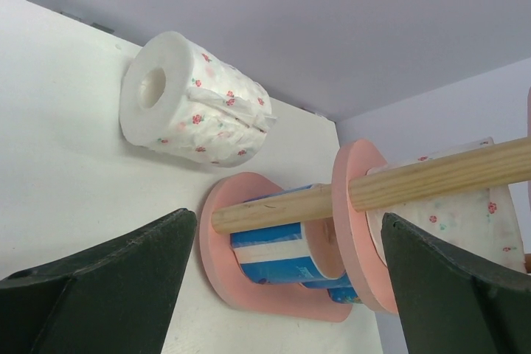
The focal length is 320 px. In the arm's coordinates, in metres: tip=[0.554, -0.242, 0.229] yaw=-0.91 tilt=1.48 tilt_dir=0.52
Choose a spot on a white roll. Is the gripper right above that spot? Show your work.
White roll: pixel (196, 116)
Where the gripper would land: (64, 271)
Offset right in the image ~ 0.020 m
Offset up in the image ~ 0.130 m
Image right, in the arm's axes = (cos(yaw), sin(yaw)) = (cos(-0.91), sin(-0.91)) = (0.614, -0.790)
Image up, in the arm's axes = (-sin(yaw), cos(yaw)) = (0.790, 0.614)
Move = offset right * image right + offset up * image up = 0.020 * (0.614, -0.790) + 0.130 * (0.790, 0.614) = (0.115, 0.064) m
Target = tip + move = (0.554, -0.242) + (0.115, 0.064) = (0.669, -0.178) m
Length of the move = sqrt(0.115**2 + 0.064**2) = 0.132 m
Lined up (within 0.02 m)? 0.132 >= 0.02, so no
